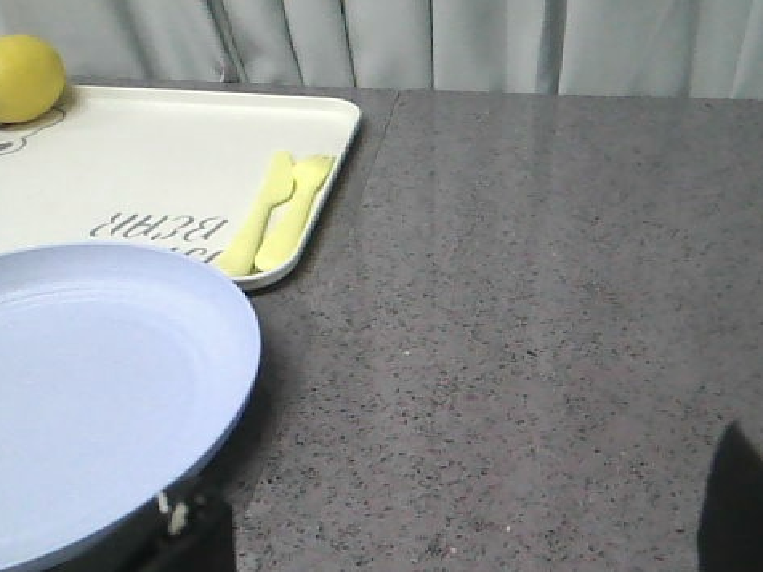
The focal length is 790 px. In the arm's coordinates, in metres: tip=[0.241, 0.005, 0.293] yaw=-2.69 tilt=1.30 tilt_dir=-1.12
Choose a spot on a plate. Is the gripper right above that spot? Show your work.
Plate: pixel (100, 361)
Where the gripper would land: below the picture
Gap right in the picture ≈ -0.194 m
Gap up in the picture ≈ 0.249 m
Picture right, in the arm's axes = (cos(yaw), sin(yaw)) = (cos(-2.69), sin(-2.69)) = (-0.900, -0.436)
Picture up, in the arm's axes = (-sin(yaw), cos(yaw)) = (0.436, -0.900)
Move = gap right · picture right + gap up · picture up = -0.194 · (-0.900, -0.436) + 0.249 · (0.436, -0.900) = (0.283, -0.140) m
Target = tip + move = (0.241, 0.005) + (0.283, -0.140) = (0.524, -0.135) m
Length of the move = √(0.283² + (-0.140)²) = 0.316 m
Lined up (within 0.02 m)? 0.316 ≥ 0.02, so no
